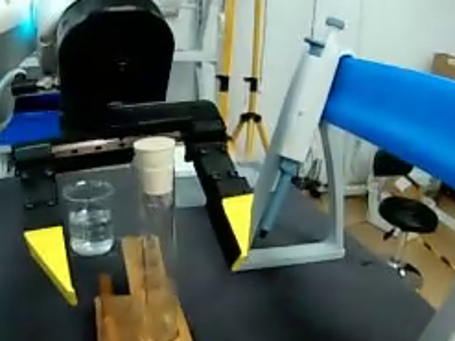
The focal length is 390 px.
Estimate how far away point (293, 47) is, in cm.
237.0
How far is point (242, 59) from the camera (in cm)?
230.9
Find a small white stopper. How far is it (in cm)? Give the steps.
Location: (155, 150)
Edge pixels: (153, 137), (153, 194)
Span in the image = 194 - 137 = 57 px
Physical span ≈ 3.0 cm
Distance = focal length * physical span / span in the image = 390 * 3.0 / 57 = 20.5 cm
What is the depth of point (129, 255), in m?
0.346
